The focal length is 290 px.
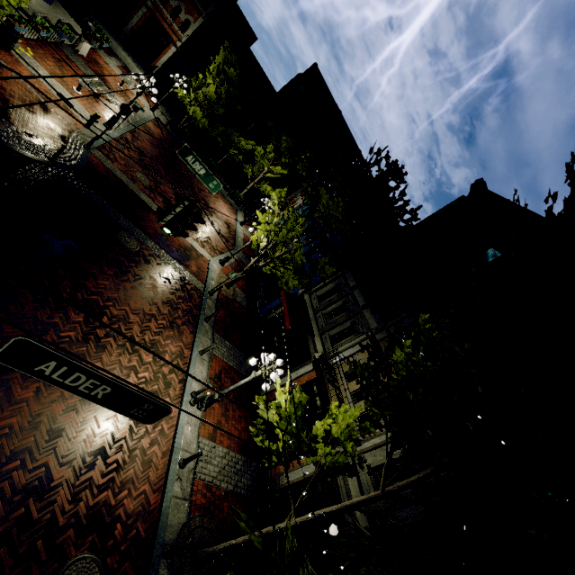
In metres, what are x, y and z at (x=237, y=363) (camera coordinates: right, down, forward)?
(-2.44, 3.67, 13.90)

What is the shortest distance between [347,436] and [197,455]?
4399mm

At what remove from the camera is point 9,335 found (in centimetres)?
685

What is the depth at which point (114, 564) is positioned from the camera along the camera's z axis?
6230mm

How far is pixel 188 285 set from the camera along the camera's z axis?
14239 millimetres

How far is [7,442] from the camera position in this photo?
19.2ft

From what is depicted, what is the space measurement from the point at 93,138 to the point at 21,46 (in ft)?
17.7

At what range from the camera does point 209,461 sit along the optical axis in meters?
9.54

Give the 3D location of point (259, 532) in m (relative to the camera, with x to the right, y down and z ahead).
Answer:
(-0.55, 4.74, 5.58)

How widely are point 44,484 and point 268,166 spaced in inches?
979

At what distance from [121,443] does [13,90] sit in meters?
13.8

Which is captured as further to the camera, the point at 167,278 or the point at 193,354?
the point at 167,278

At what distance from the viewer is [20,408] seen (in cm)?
629

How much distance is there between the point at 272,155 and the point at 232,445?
74.2ft

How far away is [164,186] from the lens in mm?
17748

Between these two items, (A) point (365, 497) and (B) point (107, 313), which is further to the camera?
(B) point (107, 313)

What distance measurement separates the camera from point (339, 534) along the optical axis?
4.95m

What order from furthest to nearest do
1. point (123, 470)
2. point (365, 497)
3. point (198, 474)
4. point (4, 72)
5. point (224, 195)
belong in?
point (224, 195) > point (4, 72) > point (198, 474) > point (123, 470) > point (365, 497)

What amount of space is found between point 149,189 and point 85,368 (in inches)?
619

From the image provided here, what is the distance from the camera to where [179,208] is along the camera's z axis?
6.71 meters

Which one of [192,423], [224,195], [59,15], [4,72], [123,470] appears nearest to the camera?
[123,470]

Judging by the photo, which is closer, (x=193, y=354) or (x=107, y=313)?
(x=107, y=313)

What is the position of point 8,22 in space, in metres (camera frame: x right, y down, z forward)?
(-11.41, -10.87, 11.74)
